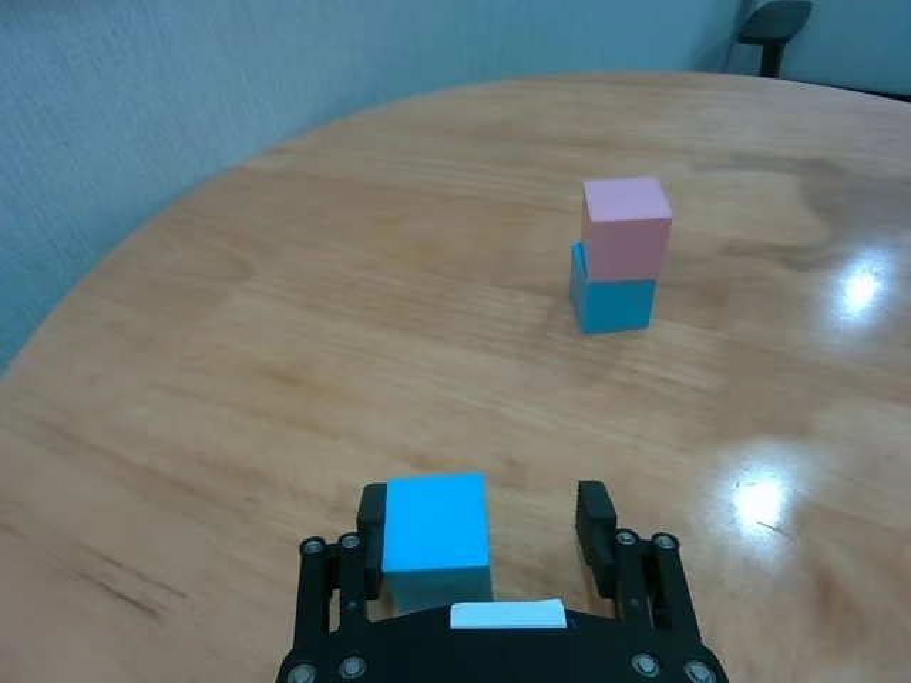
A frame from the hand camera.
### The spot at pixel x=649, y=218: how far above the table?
59 millimeters.

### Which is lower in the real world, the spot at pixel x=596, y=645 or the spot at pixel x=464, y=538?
The spot at pixel x=464, y=538.

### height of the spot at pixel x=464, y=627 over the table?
66 millimeters.

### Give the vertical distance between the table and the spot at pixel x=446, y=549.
31 millimeters.

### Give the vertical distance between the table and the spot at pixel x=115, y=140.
48 millimeters.

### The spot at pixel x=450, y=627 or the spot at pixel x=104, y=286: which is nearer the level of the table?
The spot at pixel x=104, y=286.

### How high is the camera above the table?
179 millimeters.

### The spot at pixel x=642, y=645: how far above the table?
68 millimeters.

